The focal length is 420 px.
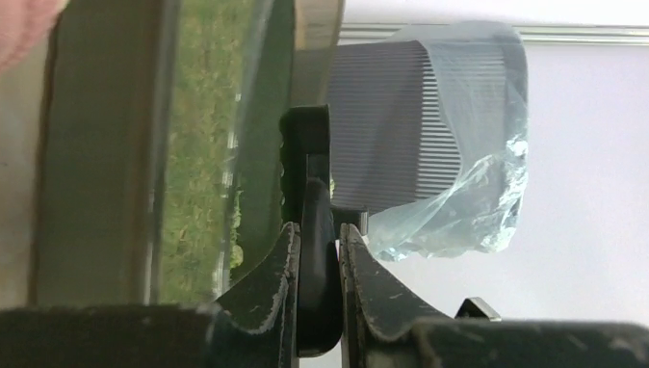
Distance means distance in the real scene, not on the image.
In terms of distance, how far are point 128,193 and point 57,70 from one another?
7.2 cm

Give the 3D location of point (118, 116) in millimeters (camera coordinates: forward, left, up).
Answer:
(155, 78, 26)

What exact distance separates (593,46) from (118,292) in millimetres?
1098

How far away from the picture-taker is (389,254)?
0.483 metres

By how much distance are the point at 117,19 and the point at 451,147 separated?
311 millimetres

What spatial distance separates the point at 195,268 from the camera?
15.9 cm

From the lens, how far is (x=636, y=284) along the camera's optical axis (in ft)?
2.916

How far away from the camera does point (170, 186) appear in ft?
0.512

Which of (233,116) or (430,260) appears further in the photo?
(430,260)

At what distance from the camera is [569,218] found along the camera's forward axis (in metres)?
0.911

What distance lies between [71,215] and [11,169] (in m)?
0.029

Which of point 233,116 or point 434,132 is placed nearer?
point 233,116

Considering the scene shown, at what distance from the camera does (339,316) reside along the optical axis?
11.0 centimetres

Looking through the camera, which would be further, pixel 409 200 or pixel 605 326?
pixel 409 200

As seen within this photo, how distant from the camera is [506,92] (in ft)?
1.341

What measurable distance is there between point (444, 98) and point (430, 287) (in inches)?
24.22

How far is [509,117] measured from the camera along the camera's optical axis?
15.82 inches

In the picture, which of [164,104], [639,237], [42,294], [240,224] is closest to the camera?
[164,104]

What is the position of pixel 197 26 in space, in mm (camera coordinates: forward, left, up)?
(161, 49, 61)

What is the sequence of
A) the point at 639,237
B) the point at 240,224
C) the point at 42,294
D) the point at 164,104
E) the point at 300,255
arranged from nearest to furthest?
1. the point at 300,255
2. the point at 164,104
3. the point at 42,294
4. the point at 240,224
5. the point at 639,237

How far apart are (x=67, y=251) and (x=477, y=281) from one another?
89.1 centimetres

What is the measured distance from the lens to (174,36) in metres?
0.156

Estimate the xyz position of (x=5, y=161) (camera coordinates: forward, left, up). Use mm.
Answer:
(159, 124, 9)
